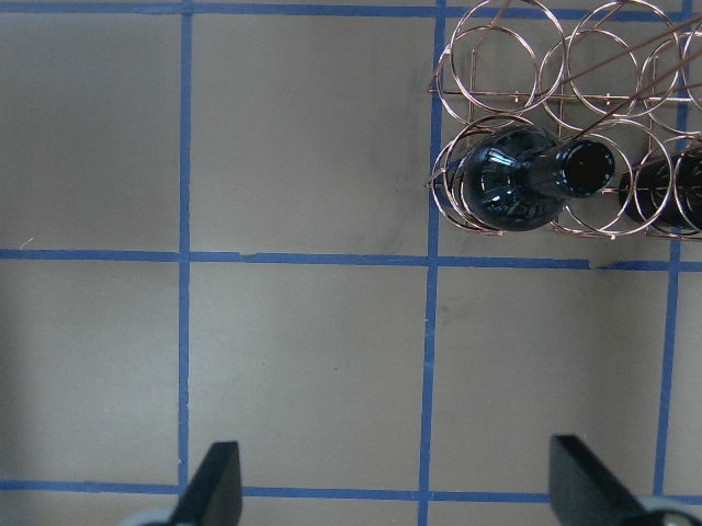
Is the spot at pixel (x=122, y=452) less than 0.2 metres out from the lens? No
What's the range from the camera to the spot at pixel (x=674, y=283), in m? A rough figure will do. 0.50 metres
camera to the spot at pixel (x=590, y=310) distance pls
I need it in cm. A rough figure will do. 50 centimetres
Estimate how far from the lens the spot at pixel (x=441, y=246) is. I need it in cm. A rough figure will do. 50 centimetres
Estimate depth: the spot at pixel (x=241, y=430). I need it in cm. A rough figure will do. 51 centimetres
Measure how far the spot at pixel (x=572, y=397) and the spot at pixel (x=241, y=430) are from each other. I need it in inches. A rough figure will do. 13 inches
